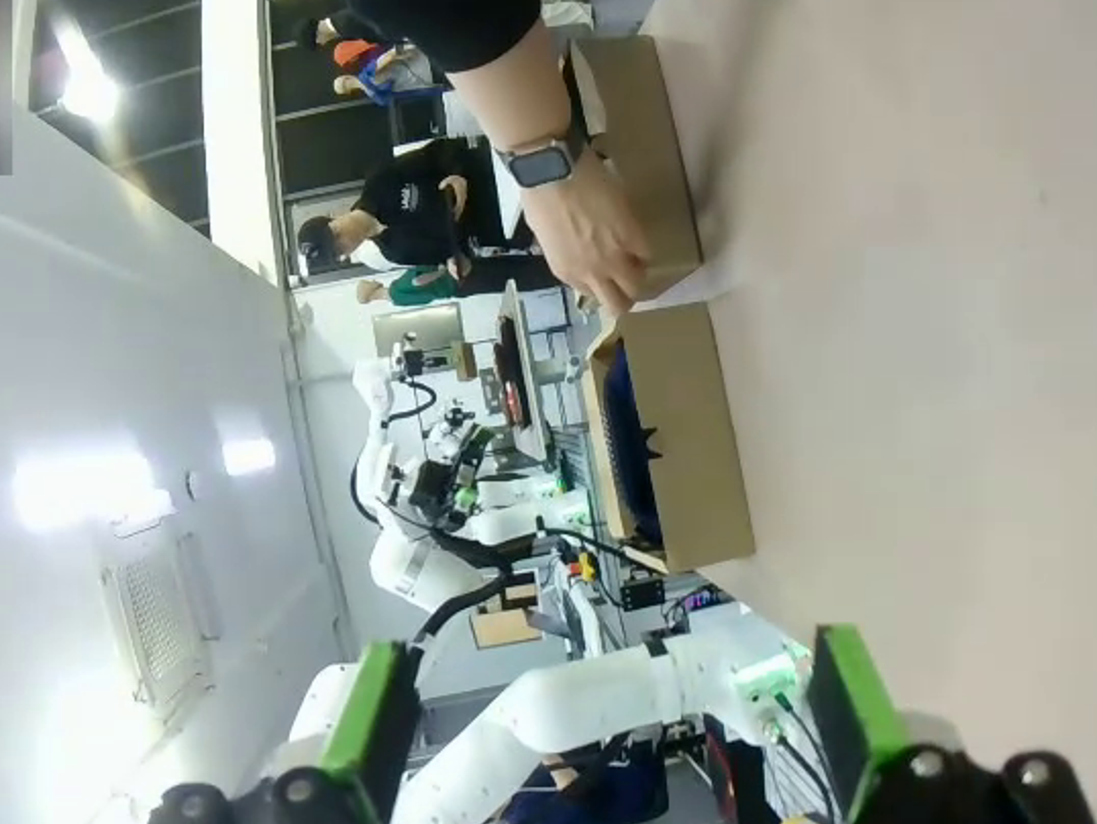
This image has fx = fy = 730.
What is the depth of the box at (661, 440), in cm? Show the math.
Actual size ≈ 23.4 cm
Edges: (639, 313), (685, 570)
Size in pixels = sqrt((685 - 639)^2 + (570 - 313)^2) = 261 px
Distance from the camera = focal length * actual size / size in pixels = 730 * 23.4 / 261 = 65.4 cm
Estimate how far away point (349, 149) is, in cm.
569.5
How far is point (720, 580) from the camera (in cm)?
78.2
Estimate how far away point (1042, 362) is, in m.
0.27
